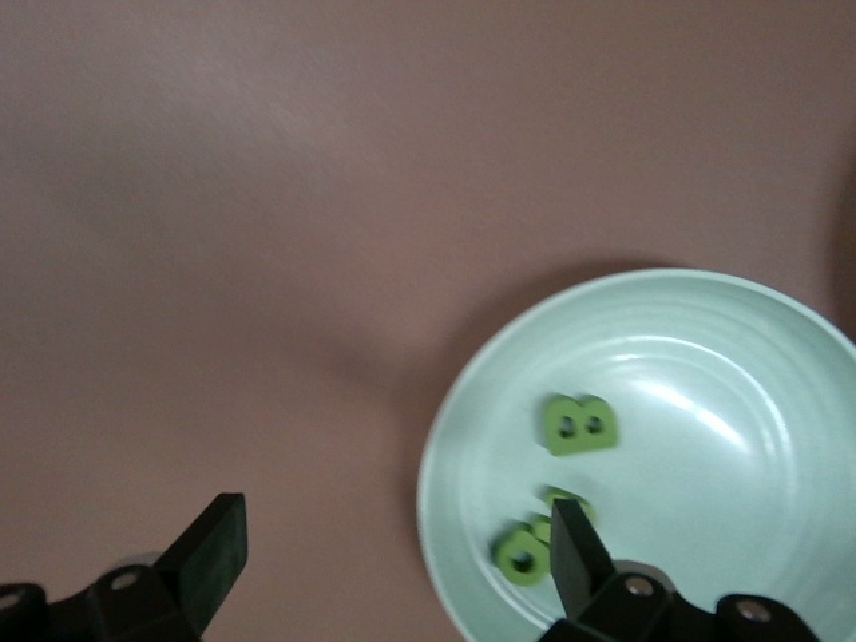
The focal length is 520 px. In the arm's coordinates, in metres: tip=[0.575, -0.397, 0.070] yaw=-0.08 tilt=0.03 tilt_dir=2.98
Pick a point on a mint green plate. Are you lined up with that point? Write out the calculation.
Mint green plate: pixel (751, 336)
Going straight down, the gripper lands at: (414, 446)
Error right in the image ≈ 0.141 m
Error up in the image ≈ 0.052 m
Image right, in the arm's axes = (cos(yaw), sin(yaw)) = (cos(-0.08), sin(-0.08)) = (0.997, -0.080)
Image up, in the arm's axes = (-sin(yaw), cos(yaw)) = (0.080, 0.997)
Move = error right × image right + error up × image up = 0.141 × (0.997, -0.080) + 0.052 × (0.080, 0.997) = (0.145, 0.041) m
Target = tip + move = (0.575, -0.397) + (0.145, 0.041) = (0.720, -0.356) m
Distance to move = √(0.145² + 0.041²) = 0.151 m
Lined up (within 0.02 m)? 0.151 ≥ 0.02, so no
